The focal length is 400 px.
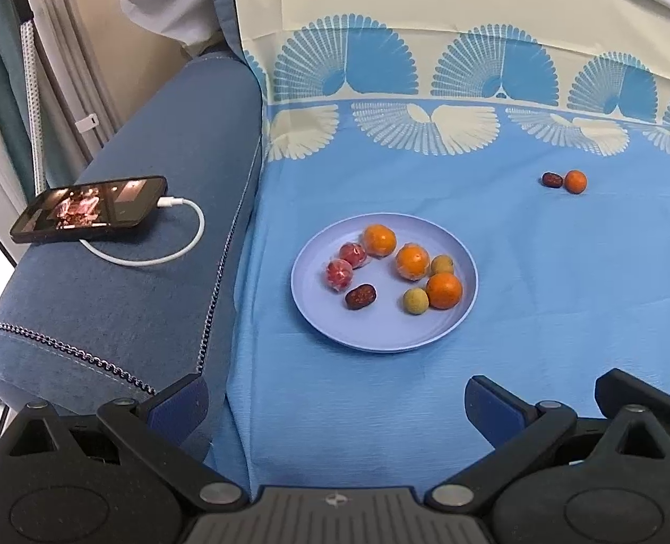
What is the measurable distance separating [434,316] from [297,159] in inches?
14.71

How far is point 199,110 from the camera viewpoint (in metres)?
0.50

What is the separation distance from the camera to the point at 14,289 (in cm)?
25.2

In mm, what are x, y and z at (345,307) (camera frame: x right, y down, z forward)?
(11, 37, 414)

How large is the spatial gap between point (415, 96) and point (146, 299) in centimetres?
61.0

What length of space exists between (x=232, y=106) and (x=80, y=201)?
12.07 inches

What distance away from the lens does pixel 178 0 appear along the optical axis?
22.86 inches

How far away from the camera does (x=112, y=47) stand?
0.79 metres

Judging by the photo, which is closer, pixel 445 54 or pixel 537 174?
pixel 537 174

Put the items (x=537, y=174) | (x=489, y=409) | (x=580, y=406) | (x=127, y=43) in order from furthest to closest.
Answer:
(x=127, y=43) → (x=537, y=174) → (x=580, y=406) → (x=489, y=409)

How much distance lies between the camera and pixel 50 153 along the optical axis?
67.3 cm

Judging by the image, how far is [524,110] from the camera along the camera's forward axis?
67.8cm

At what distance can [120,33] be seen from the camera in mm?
765

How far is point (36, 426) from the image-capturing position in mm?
72

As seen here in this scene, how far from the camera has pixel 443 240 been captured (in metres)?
0.45

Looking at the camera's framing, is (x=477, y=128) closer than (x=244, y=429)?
No

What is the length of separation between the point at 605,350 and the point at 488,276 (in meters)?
0.16

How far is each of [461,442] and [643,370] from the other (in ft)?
0.73

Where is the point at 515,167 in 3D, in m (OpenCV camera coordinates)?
(0.288, -0.168, 0.570)

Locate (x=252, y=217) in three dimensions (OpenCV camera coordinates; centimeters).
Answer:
(-11.5, -7.7, 54.2)

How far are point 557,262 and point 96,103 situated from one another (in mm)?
1067

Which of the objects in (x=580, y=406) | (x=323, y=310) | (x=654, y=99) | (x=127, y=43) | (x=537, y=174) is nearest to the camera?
(x=580, y=406)

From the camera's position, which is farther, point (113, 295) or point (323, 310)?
point (323, 310)
